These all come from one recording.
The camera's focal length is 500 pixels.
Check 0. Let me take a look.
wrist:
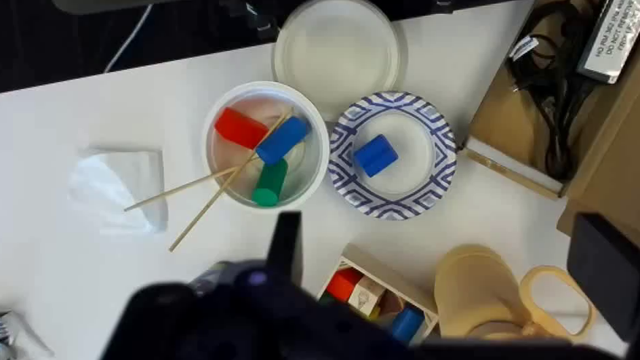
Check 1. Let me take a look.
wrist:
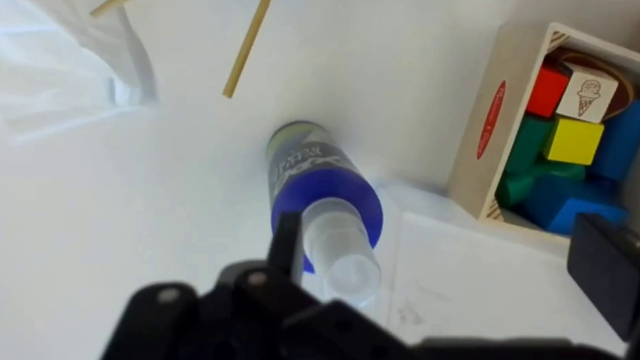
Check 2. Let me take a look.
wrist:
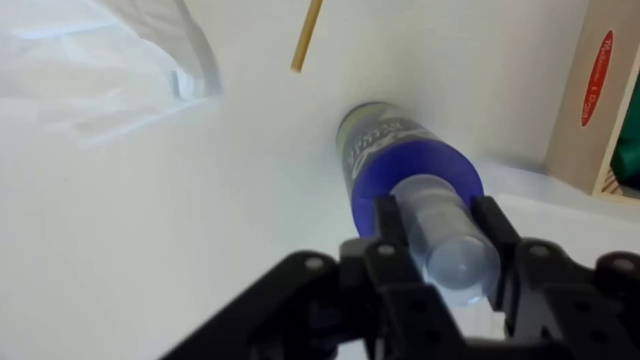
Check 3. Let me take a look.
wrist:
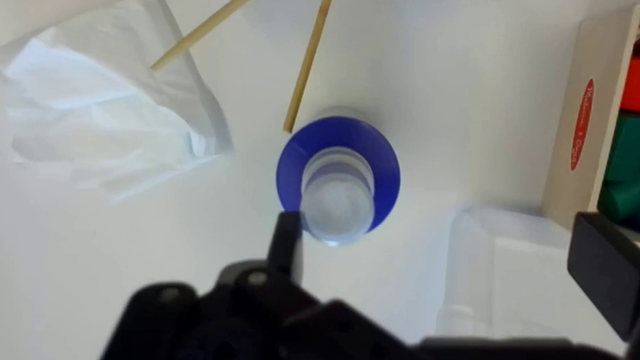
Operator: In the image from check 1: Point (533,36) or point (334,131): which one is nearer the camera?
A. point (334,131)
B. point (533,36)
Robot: B.
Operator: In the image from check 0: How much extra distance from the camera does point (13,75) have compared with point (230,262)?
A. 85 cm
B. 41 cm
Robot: A.
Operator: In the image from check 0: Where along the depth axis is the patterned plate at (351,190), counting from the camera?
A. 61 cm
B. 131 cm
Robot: A.
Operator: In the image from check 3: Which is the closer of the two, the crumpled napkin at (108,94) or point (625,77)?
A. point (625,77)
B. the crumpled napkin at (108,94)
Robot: A.
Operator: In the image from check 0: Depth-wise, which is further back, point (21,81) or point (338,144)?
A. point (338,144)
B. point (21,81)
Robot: B.
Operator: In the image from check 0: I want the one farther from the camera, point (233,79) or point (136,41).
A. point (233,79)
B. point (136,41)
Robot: B.
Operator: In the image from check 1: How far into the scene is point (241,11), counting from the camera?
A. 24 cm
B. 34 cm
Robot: B.
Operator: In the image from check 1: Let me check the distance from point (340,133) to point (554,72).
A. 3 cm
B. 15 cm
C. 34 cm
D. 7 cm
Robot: B.
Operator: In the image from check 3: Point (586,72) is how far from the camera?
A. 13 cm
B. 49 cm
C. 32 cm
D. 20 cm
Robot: C.
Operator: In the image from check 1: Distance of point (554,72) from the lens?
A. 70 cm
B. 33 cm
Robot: B.
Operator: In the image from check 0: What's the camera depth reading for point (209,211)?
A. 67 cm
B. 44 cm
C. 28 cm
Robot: A.
